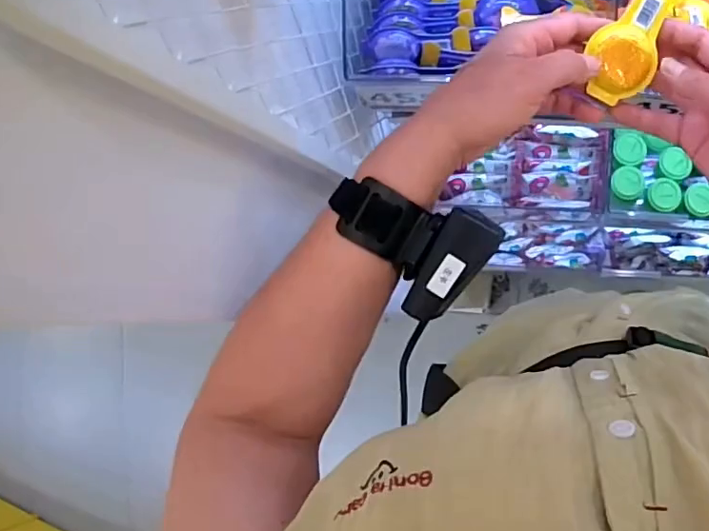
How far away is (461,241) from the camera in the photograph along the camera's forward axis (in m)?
0.328

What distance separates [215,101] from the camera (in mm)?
298

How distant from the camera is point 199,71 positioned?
0.292 meters

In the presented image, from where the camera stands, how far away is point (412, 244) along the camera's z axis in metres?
0.336

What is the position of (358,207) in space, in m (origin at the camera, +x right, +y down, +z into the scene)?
(0.002, -0.032, 0.324)

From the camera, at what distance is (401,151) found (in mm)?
323

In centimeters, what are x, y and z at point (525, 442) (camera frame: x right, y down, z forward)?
(6.1, 6.5, 20.1)

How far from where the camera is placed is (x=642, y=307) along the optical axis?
399 mm

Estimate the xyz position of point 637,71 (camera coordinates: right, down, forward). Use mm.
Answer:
(167, -122, 314)

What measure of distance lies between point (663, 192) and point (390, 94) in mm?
337

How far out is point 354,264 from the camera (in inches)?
12.75

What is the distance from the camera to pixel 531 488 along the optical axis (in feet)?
0.596

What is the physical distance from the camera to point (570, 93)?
0.347 meters
